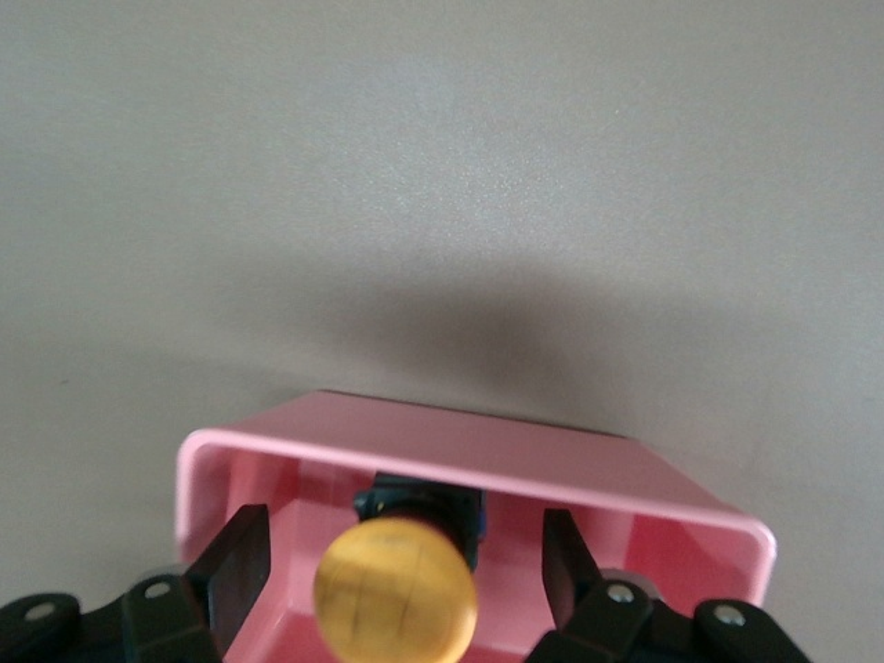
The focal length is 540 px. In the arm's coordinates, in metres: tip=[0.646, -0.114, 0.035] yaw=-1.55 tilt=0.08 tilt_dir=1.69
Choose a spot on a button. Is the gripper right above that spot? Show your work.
Button: at (392, 590)
Spot straight below the gripper: (410, 528)
Offset right in the picture ≈ 0.001 m
Offset up in the picture ≈ 0.006 m, after correcting for the viewing angle (in raw pixels, the point is below the landing spot)
Picture right, in the arm's axes = (cos(yaw), sin(yaw)) = (cos(-1.55), sin(-1.55)) = (0.021, -1.000)
Picture up, in the arm's axes = (-sin(yaw), cos(yaw)) = (1.000, 0.021)
Move = offset right × picture right + offset up × picture up = 0.001 × (0.021, -1.000) + 0.006 × (1.000, 0.021) = (0.006, -0.001) m
Goal = tip + move = (0.646, -0.114) + (0.006, -0.001) = (0.652, -0.115) m
Distance to move = √(0.006² + (-0.001)²) = 0.006 m
Lined up (within 0.02 m)? 0.006 < 0.02, so yes
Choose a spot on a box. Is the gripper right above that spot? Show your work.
Box: at (470, 457)
Spot straight below the gripper: (410, 528)
Offset right in the picture ≈ 0.019 m
Offset up in the picture ≈ 0.028 m
Picture right, in the arm's axes = (cos(yaw), sin(yaw)) = (cos(-1.55), sin(-1.55)) = (0.021, -1.000)
Picture up, in the arm's axes = (-sin(yaw), cos(yaw)) = (1.000, 0.021)
Move = offset right × picture right + offset up × picture up = 0.019 × (0.021, -1.000) + 0.028 × (1.000, 0.021) = (0.028, -0.018) m
Goal = tip + move = (0.646, -0.114) + (0.028, -0.018) = (0.674, -0.132) m
Distance to move = √(0.028² + (-0.018)²) = 0.033 m
Lined up (within 0.02 m)? 0.033 ≥ 0.02, so no
